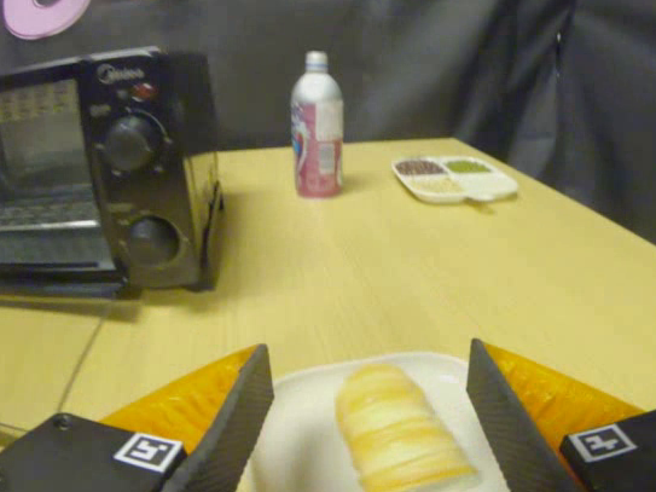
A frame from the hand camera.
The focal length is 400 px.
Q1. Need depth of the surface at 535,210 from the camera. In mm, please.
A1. It's about 436 millimeters away.

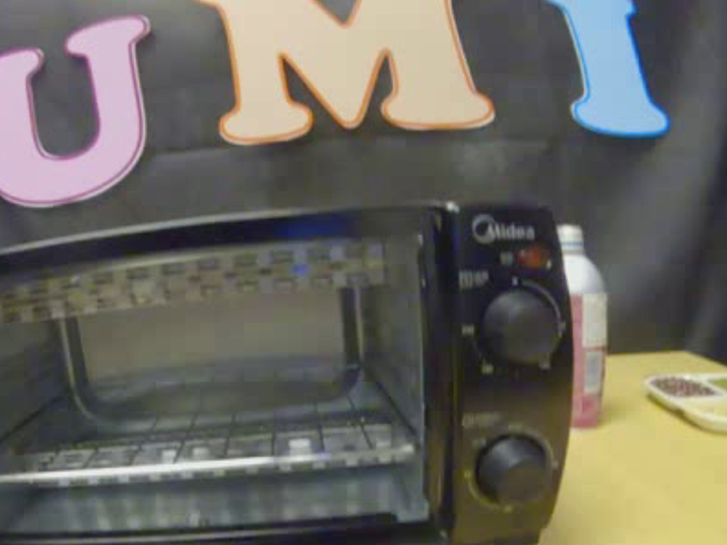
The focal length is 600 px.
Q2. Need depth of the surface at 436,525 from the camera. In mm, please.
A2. It's about 275 millimeters away.

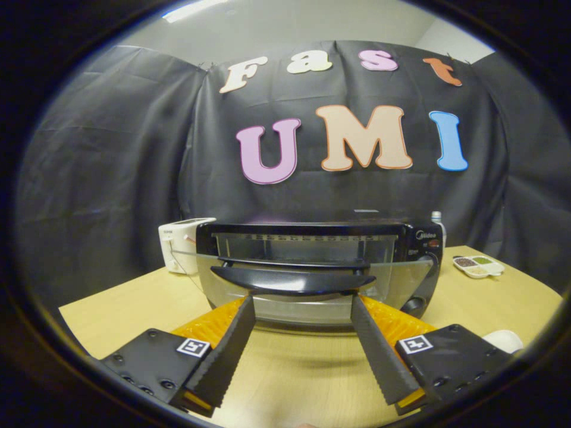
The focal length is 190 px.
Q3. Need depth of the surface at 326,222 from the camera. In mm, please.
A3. It's about 235 millimeters away.

